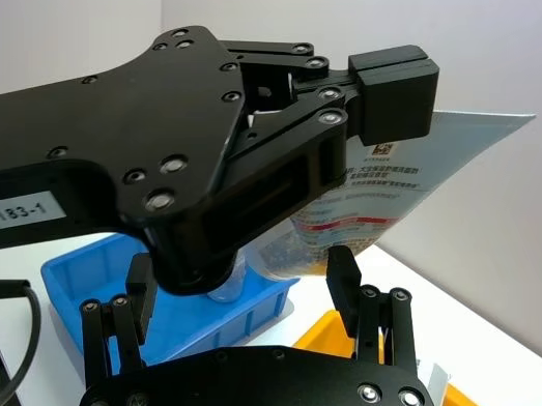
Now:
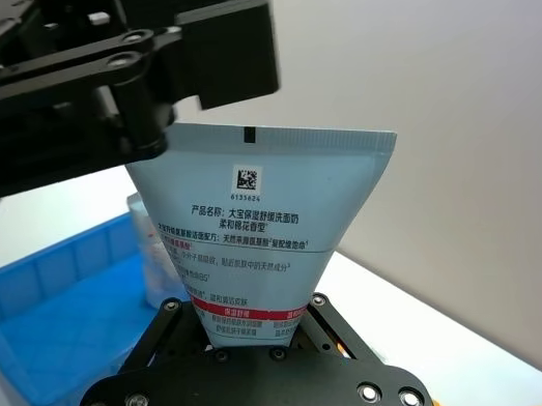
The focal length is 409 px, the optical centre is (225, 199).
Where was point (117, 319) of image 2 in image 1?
[178, 308]
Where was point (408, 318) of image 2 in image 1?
[465, 332]
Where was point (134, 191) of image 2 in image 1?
hidden
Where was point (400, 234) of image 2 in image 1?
[463, 246]
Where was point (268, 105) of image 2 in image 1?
hidden
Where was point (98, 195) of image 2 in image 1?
hidden
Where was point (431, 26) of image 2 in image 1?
[526, 38]
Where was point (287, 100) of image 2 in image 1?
hidden
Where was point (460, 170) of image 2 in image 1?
[539, 189]
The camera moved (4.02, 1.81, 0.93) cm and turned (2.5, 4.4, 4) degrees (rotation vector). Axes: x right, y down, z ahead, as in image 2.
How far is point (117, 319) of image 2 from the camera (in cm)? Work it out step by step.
Same point in image 1: (178, 308)
Lens distortion: small
With the camera's turn undone = (178, 308) rotated by (-2.5, -4.4, -4) degrees = (154, 333)
Parallax in x = 154 - 117 = 37 px
Pixels from centre = 154 - 225 = -71 px
Depth = (focal length * move right - pixels from centre * move ahead) / parallax = (409 * 4.02 - (-71) * 0.93) / 37 = (1644.18 - (-66.03)) / 37 = 1710.21 / 37 = 46.2 cm
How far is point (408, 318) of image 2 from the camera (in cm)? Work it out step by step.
Same point in image 1: (465, 332)
Lens distortion: small
With the camera's turn undone = (465, 332) rotated by (-2.5, -4.4, -4) degrees = (436, 330)
Parallax in x = 436 - 408 = 28 px
Pixels from centre = 436 - 225 = 211 px
Depth = (focal length * move right - pixels from centre * move ahead) / parallax = (409 * 4.02 - 211 * 0.93) / 28 = (1644.18 - 196.23) / 28 = 1447.95 / 28 = 51.7 cm
